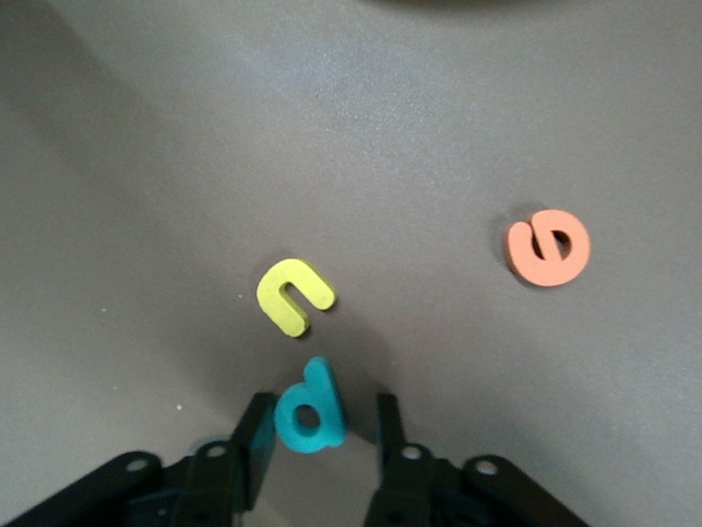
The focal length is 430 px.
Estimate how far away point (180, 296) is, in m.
0.162
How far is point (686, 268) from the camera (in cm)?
14.5
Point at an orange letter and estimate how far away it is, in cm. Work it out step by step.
Position in the image: (547, 246)
Edges: (511, 267), (585, 230)
Size in pixels = sqrt((585 - 511)**2 + (267 - 230)**2) = 83 px
Actual size ~ 2.7 cm
Distance = focal length * actual size / size in pixels = 430 * 2.7 / 83 = 14.0 cm
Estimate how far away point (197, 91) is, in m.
0.156
